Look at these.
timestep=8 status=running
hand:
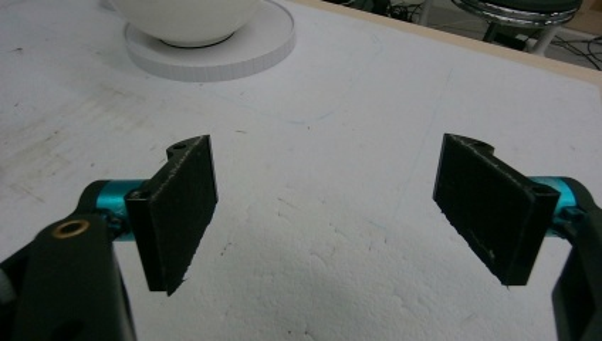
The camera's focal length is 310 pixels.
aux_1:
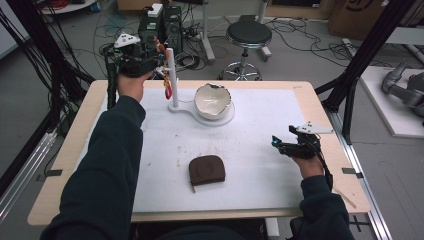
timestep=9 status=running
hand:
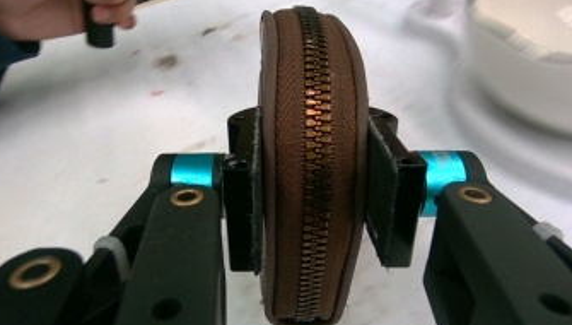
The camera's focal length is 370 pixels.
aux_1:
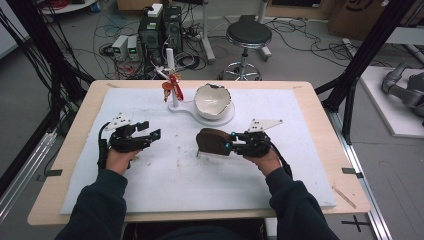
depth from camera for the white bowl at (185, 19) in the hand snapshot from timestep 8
It's roughly 236 mm from the lens.
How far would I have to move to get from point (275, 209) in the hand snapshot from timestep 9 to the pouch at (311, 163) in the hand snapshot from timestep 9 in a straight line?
approx 15 mm
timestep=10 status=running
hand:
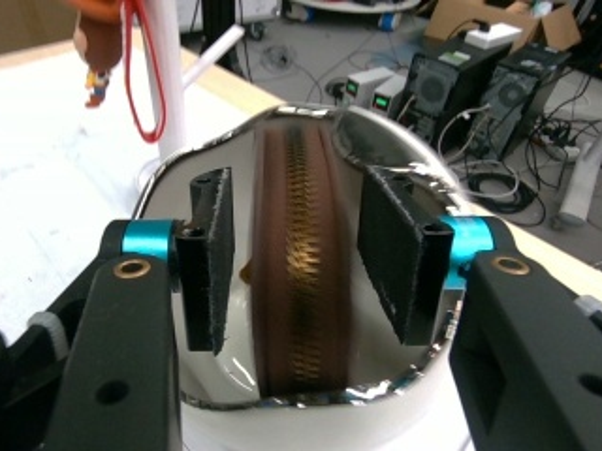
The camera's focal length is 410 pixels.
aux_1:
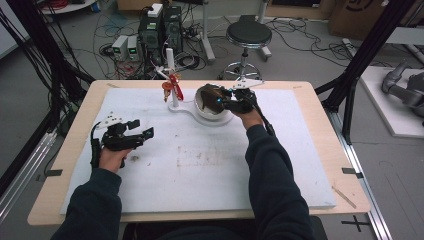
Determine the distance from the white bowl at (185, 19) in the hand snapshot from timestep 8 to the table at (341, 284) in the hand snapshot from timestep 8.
Estimated: 221 mm.
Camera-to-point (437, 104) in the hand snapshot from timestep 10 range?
1348 mm, roughly.
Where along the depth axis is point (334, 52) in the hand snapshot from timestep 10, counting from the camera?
The camera is 2280 mm from point (334, 52) in the hand snapshot from timestep 10.
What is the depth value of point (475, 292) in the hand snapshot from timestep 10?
Maybe 79 mm.
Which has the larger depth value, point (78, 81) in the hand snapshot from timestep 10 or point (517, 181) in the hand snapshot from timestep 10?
That would be point (517, 181) in the hand snapshot from timestep 10.
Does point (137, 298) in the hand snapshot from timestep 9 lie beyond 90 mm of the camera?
No
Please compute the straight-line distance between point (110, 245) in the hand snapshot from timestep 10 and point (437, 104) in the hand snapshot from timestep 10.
They're about 1407 mm apart.
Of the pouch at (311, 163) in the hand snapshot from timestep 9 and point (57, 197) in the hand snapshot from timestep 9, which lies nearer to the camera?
The pouch at (311, 163) in the hand snapshot from timestep 9 sits closer.
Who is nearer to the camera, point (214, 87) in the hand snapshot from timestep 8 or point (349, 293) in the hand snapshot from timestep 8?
Point (349, 293) in the hand snapshot from timestep 8 sits closer.
